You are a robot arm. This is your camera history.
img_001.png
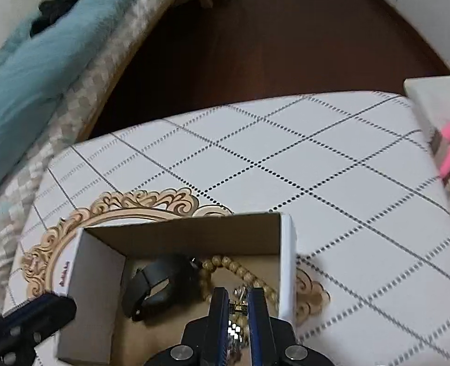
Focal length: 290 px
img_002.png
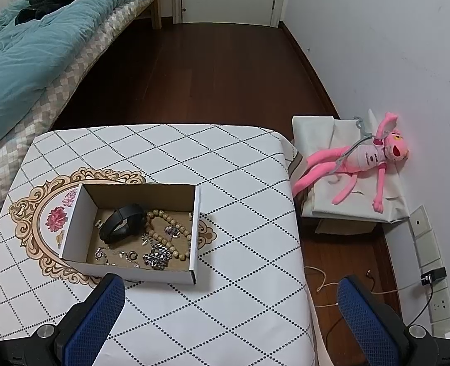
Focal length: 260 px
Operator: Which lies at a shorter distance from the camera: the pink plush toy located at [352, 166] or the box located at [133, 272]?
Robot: The box.
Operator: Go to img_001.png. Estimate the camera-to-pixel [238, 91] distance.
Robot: 1102mm.
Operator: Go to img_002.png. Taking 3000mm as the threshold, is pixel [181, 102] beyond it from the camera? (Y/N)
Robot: N.
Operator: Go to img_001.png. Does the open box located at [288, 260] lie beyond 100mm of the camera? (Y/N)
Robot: Y.
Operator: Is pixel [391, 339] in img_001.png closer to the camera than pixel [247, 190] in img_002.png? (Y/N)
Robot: Y.
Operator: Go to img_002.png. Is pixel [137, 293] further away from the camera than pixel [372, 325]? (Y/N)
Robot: Y.
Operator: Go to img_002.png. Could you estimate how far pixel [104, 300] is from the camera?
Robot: 84mm.
